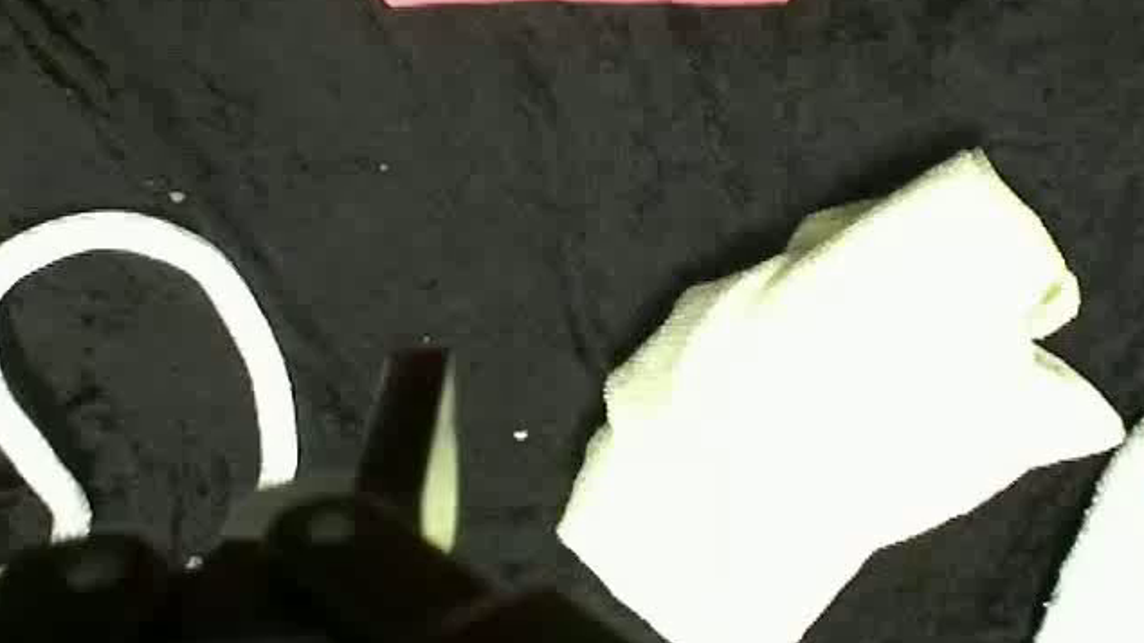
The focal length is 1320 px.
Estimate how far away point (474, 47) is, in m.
0.454
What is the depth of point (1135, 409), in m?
0.559
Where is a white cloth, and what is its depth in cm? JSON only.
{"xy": [840, 398], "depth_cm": 49.2}
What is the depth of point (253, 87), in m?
0.456
